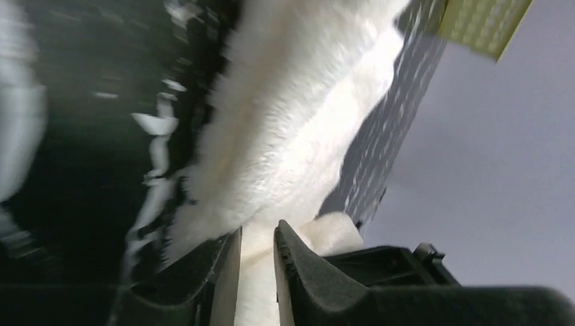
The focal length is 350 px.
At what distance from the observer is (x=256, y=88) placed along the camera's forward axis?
0.360 ft

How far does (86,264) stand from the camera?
9.0 cm

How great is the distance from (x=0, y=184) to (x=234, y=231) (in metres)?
0.081

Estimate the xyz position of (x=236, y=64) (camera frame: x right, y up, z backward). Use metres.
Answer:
(-0.016, 0.030, -0.108)

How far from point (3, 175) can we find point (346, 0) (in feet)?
0.311

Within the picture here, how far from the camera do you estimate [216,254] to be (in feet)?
0.328

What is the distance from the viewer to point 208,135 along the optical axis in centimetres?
11.5

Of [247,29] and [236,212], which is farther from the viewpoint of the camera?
[236,212]

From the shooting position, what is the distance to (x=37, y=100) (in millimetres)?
62

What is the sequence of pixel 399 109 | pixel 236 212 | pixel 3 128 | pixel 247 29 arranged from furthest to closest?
pixel 399 109 → pixel 236 212 → pixel 247 29 → pixel 3 128

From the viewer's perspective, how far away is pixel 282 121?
0.115 m

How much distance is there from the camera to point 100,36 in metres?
0.068

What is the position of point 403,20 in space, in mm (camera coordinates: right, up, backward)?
(90, 112, -290)

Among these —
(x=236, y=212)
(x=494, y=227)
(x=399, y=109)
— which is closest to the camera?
(x=236, y=212)

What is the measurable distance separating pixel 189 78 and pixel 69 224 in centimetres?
4.8

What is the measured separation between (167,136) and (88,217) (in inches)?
1.18

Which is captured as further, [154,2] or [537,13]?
[537,13]

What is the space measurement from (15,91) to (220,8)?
57 millimetres

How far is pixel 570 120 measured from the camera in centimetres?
68.0

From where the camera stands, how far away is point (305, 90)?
112mm

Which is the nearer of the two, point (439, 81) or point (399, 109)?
point (399, 109)

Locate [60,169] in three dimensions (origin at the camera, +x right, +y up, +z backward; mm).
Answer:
(-49, -1, -72)
